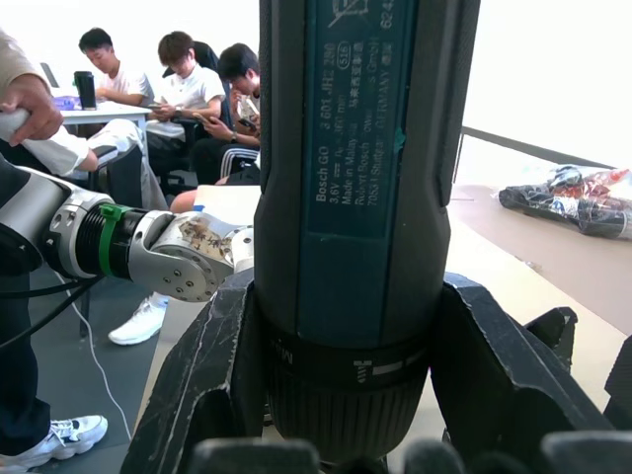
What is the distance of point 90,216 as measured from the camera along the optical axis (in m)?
0.28

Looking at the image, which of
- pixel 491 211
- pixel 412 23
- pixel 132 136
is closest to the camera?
pixel 412 23

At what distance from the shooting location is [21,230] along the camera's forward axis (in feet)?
0.86

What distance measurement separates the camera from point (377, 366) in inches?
2.84

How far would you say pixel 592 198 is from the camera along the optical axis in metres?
0.58

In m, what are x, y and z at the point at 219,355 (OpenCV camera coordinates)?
(-0.015, 0.019, 0.061)

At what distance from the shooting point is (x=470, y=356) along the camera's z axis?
6.6 centimetres

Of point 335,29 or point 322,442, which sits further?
point 322,442

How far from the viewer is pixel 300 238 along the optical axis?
6.5 cm

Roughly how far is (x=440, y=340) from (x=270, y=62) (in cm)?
6.2

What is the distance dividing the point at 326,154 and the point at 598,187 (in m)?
0.68

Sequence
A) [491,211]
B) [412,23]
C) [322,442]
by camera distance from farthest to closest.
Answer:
1. [491,211]
2. [322,442]
3. [412,23]

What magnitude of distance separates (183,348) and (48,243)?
0.27 m

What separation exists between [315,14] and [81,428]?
1196 millimetres

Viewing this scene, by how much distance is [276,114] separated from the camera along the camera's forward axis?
2.48 inches

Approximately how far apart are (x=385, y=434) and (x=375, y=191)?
54 millimetres

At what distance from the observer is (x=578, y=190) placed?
59.7 centimetres

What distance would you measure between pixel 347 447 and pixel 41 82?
0.64 meters

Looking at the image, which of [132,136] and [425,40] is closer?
[425,40]

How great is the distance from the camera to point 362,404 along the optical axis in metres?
0.08

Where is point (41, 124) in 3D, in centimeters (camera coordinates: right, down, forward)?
(-38.1, -15.4, 52.8)

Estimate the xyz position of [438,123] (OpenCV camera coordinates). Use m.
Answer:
(0.019, -0.018, 0.061)

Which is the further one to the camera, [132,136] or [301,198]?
[132,136]
